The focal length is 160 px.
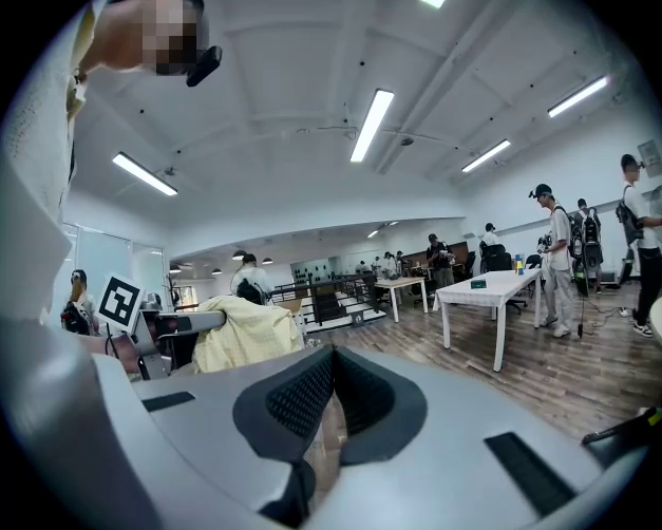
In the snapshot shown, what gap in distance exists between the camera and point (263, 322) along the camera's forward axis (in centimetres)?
24.8

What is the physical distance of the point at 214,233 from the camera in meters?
3.134

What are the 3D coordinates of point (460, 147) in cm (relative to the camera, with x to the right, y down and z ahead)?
(284.0, -261.4, 241.3)

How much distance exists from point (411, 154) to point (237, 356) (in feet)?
15.522

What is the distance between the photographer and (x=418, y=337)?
2219 mm

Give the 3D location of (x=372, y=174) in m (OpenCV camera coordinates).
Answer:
(1.097, -2.429, 3.855)

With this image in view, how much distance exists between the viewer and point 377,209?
379.0cm

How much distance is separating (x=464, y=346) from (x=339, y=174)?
13.987 feet

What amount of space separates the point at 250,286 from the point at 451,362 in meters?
2.521

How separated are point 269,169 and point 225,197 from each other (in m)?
1.256

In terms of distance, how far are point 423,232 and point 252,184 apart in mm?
6298

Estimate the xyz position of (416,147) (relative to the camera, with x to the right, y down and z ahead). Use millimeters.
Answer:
(2008, -2798, 2978)

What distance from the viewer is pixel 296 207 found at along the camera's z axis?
3.475 meters

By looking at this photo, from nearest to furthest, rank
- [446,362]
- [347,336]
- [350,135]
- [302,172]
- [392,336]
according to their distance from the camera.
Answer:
[446,362]
[350,135]
[392,336]
[347,336]
[302,172]

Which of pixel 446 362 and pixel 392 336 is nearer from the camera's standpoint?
pixel 446 362

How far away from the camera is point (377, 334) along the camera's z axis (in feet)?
8.899

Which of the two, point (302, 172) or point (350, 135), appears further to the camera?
point (302, 172)

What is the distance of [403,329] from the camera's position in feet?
8.661

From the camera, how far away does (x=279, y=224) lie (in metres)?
3.382

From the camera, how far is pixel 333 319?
157.41 inches

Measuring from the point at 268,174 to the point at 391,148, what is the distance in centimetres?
291.1

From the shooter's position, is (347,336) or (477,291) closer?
(477,291)

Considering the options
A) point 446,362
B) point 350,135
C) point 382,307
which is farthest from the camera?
point 382,307
